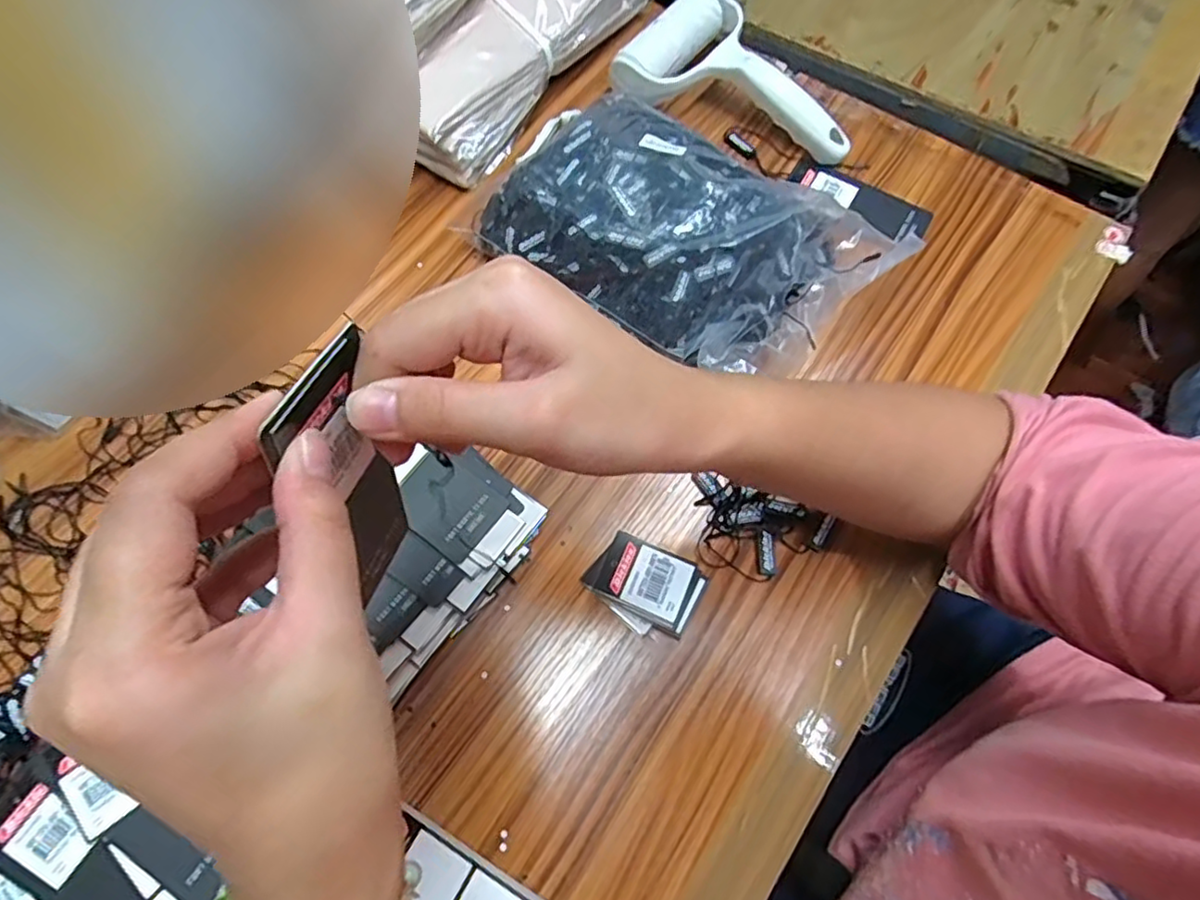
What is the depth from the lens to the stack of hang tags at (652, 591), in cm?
36.4
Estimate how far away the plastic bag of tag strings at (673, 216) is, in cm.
41.4
